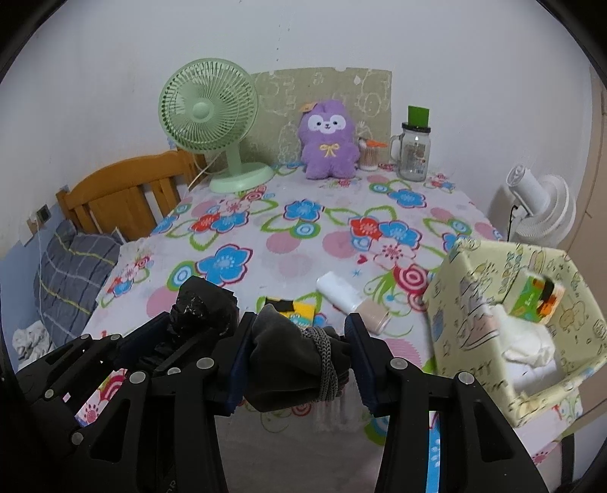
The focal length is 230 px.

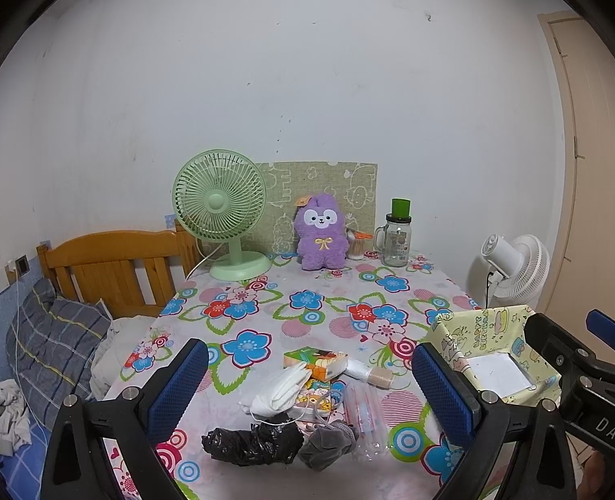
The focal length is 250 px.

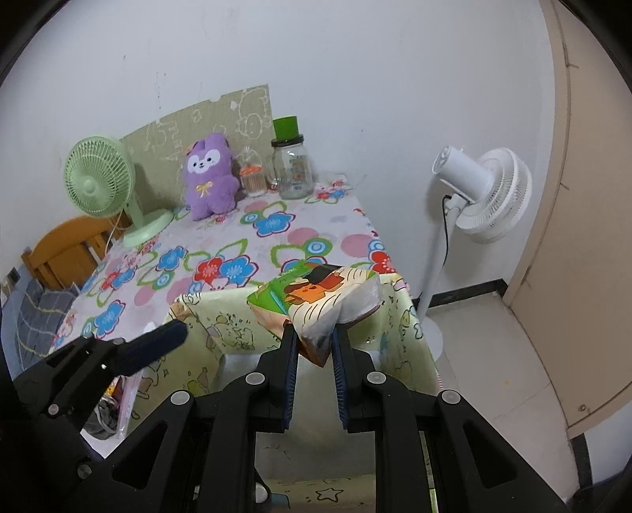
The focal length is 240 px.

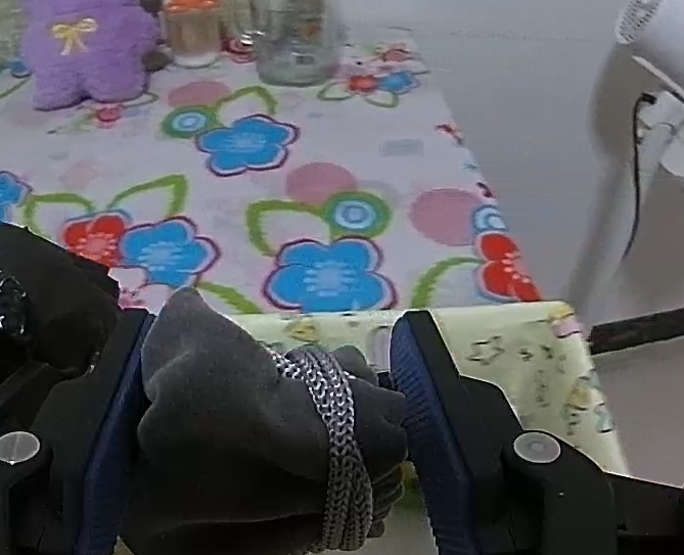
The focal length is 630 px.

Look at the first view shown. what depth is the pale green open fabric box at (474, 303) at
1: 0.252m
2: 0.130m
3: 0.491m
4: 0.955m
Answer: 2
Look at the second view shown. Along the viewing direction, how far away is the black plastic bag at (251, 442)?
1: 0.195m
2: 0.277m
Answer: 1
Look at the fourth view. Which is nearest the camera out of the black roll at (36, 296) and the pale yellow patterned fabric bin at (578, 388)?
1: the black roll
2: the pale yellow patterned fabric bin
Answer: 1
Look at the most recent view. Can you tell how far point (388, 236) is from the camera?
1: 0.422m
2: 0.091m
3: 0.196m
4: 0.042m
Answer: 1
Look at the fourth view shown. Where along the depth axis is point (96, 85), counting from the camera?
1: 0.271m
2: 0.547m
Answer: 2
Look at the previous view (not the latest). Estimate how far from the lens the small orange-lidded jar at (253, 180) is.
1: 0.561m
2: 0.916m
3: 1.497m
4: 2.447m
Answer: 1
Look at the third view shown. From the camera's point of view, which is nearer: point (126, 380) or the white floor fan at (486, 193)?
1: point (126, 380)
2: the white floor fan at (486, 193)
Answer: 1
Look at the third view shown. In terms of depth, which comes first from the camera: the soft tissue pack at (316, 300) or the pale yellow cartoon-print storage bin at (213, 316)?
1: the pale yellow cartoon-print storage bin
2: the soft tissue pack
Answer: 2
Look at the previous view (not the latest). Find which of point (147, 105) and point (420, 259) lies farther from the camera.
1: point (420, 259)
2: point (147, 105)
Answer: 1
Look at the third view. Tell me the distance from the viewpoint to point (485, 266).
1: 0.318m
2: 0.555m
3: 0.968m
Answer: 3
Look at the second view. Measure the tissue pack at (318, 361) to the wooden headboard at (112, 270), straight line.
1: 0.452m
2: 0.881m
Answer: 2
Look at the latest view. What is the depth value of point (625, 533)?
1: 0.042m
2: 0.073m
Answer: 2
